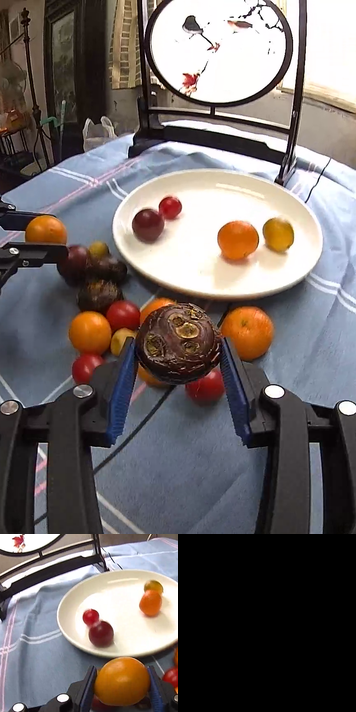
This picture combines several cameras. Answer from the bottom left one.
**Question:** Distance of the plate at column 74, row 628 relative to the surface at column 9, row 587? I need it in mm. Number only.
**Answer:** 308

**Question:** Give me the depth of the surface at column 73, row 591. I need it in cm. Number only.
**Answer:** 33.6

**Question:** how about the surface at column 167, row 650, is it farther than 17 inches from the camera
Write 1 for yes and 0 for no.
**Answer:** 0

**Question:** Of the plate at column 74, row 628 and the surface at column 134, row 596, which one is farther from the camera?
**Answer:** surface at column 134, row 596

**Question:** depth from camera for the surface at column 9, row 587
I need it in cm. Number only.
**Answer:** 43.3

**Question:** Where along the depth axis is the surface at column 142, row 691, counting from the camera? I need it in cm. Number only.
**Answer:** 8.9

